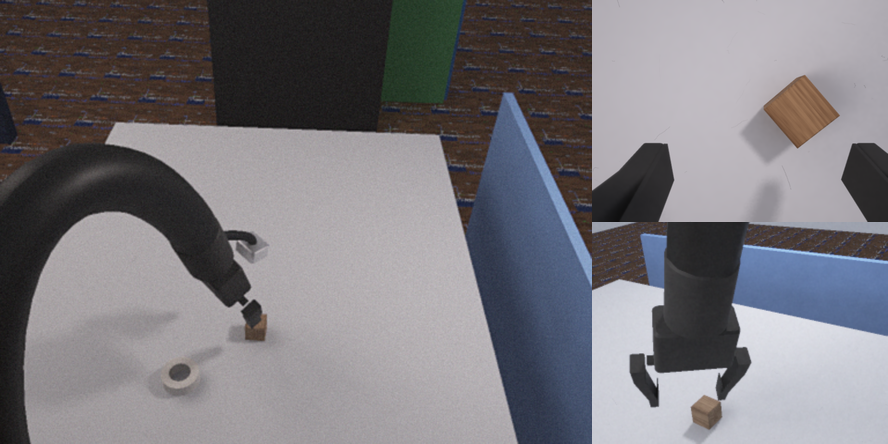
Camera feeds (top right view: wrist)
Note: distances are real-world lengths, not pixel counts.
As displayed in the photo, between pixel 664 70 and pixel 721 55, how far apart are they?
4.7 cm

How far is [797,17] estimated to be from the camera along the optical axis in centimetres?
14.1

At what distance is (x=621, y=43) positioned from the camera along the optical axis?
6.24 inches

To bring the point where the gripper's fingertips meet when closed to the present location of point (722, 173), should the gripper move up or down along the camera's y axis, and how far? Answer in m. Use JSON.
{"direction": "down", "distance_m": 0.028}

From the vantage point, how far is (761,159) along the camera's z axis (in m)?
0.156

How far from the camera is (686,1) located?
14.9 centimetres

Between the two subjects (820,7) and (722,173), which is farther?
(722,173)

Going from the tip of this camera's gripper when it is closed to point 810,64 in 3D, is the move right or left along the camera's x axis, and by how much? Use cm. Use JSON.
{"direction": "right", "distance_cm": 4.3}

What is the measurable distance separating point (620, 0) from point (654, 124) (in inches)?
3.96

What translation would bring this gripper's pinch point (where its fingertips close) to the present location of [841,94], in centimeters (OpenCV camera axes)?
(6.5, -3.5, 5.5)

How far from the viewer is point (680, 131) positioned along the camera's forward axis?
6.33 inches

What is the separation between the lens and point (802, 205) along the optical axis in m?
0.156

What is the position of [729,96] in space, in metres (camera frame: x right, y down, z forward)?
(-0.008, -0.011, 0.153)

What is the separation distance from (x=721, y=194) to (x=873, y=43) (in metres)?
0.160

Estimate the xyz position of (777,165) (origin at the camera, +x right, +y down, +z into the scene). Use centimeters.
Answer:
(2.9, 4.2, 15.5)

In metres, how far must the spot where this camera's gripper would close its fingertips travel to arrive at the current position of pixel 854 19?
0.122

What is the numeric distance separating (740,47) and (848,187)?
112mm

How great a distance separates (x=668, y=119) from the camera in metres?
0.161

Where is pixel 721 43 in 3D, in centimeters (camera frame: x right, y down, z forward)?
(-1.4, -5.1, 14.9)

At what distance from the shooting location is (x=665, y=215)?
0.560ft

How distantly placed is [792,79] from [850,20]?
5.6 cm

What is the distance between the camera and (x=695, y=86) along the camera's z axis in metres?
0.155

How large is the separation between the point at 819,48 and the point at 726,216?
0.150 m
